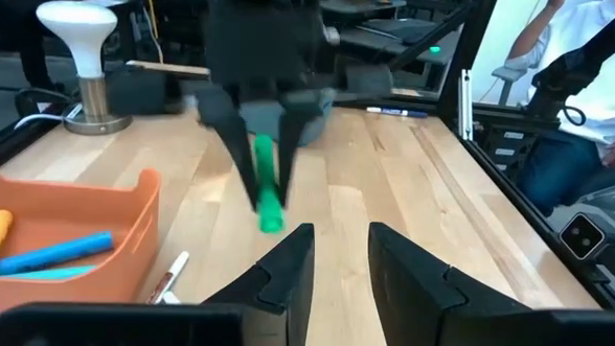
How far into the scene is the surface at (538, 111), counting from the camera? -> 80.2 cm, roughly.
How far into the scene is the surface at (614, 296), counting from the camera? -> 36.0 cm, roughly.
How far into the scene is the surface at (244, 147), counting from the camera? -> 24.1 cm, roughly.
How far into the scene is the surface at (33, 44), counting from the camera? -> 229.7 cm, roughly.
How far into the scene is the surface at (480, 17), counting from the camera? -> 67.0 cm, roughly.
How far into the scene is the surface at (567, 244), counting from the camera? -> 41.7 cm, roughly.
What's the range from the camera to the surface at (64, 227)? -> Somewhere near 35.5 cm.
